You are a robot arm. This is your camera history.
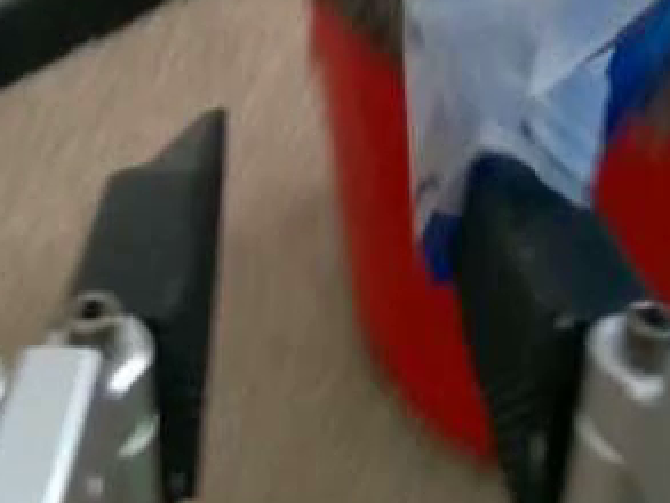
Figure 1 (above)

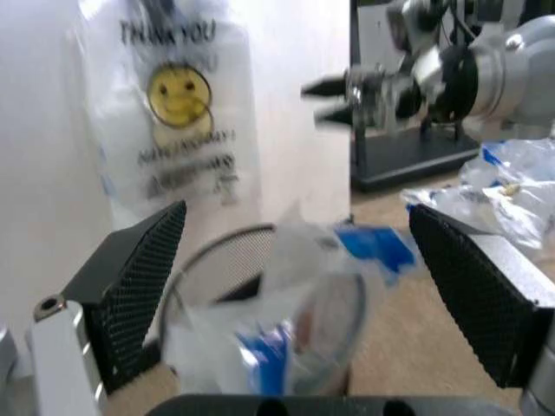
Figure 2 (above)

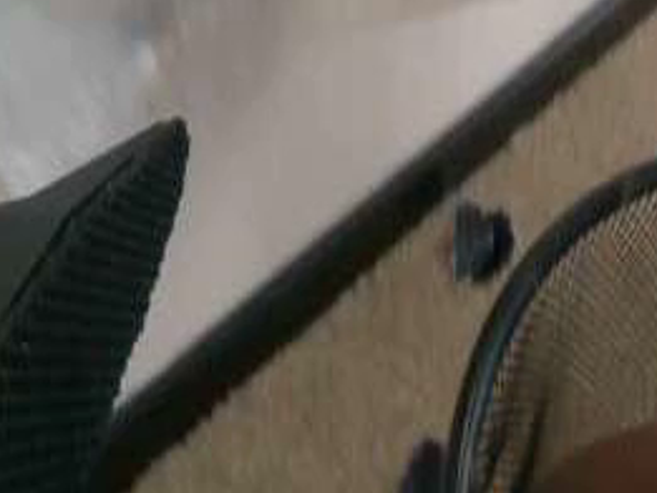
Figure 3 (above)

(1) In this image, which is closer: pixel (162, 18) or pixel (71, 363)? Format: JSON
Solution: {"value": "pixel (71, 363)"}
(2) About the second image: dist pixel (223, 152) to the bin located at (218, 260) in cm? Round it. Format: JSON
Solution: {"value_cm": 22}
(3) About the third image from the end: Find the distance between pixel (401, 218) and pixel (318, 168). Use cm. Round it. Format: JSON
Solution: {"value_cm": 20}
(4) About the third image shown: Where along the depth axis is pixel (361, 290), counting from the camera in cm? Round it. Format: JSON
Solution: {"value_cm": 58}
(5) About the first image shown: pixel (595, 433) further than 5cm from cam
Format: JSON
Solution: {"value": true}
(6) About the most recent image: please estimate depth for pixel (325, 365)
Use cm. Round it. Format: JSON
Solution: {"value_cm": 55}
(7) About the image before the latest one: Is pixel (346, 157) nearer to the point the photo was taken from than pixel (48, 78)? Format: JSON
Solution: {"value": false}
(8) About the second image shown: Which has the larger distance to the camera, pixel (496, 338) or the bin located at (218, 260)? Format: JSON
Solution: {"value": "bin located at (218, 260)"}
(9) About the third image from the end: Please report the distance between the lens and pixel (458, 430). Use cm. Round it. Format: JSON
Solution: {"value_cm": 31}
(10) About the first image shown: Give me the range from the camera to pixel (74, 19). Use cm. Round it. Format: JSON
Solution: {"value_cm": 50}
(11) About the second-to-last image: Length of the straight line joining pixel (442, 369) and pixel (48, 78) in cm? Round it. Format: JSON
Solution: {"value_cm": 77}
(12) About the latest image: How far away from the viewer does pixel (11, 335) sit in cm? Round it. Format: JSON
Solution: {"value_cm": 8}
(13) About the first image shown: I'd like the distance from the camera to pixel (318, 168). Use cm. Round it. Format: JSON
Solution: {"value_cm": 44}
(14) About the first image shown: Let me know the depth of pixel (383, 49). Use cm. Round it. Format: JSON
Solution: {"value_cm": 21}
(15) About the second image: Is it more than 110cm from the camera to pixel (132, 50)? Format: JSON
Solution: {"value": false}
